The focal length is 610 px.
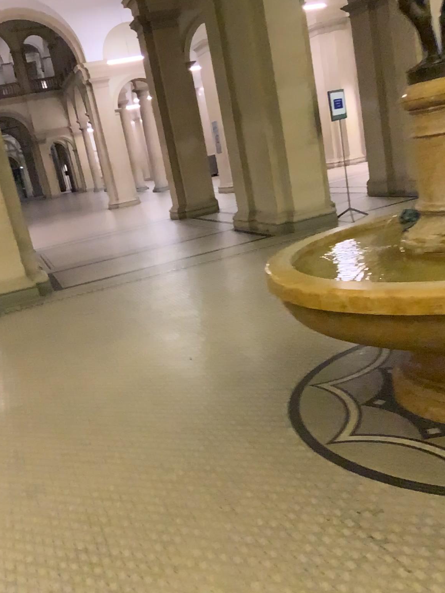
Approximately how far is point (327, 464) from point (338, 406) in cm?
54

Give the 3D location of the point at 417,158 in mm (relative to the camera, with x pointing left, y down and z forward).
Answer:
(-874, -621, 2798)

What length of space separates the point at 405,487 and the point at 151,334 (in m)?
2.92

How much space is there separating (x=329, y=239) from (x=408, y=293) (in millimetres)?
1410

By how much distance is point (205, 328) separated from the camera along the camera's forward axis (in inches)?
192

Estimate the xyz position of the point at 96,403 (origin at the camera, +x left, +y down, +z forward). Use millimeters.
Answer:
(797, 677, 3832)

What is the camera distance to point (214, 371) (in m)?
3.99

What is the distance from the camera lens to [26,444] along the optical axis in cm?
343

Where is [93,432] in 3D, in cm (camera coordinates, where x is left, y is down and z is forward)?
(73, 77, 342)

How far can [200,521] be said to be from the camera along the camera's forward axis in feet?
7.89

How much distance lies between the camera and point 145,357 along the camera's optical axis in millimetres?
4497

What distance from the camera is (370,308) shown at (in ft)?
7.50

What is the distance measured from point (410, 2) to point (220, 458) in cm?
219

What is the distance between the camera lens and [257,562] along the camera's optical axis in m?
2.11

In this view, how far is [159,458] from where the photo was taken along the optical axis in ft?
9.80

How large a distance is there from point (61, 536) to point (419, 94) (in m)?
2.39

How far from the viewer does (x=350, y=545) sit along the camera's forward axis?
83.3 inches

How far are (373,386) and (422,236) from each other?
0.91 m
